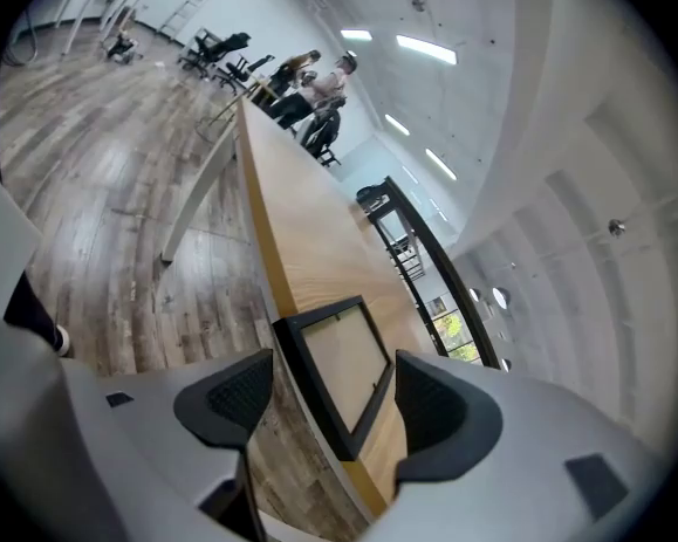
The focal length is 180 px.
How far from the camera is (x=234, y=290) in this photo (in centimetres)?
85.1

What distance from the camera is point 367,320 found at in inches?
9.53

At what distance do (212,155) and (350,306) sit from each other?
0.56 m

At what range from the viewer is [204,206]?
894 mm

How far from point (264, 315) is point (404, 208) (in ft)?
3.42

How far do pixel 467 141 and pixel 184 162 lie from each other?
5309mm

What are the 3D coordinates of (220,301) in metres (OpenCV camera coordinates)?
(-0.571, 0.153, 0.754)

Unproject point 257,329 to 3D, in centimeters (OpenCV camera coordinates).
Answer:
(-42.7, 31.2, 85.7)

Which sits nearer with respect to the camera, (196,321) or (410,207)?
(196,321)

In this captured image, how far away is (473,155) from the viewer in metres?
3.32

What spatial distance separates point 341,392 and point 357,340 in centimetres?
7.2

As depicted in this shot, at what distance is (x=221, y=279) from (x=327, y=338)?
35.07 inches

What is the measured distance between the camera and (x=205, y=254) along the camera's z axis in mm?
787

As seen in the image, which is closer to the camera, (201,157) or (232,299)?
(232,299)

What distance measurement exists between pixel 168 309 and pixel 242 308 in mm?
369

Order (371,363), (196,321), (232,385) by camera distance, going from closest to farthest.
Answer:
1. (232,385)
2. (371,363)
3. (196,321)

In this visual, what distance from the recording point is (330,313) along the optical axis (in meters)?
0.17

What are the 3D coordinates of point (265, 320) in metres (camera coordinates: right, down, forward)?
(-0.413, 0.281, 0.936)

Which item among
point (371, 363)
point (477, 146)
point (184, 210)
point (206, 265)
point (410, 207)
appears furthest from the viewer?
point (477, 146)

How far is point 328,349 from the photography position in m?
0.14

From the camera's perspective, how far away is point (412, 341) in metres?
0.46

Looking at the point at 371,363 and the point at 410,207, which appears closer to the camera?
the point at 371,363

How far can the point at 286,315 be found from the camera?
151 mm
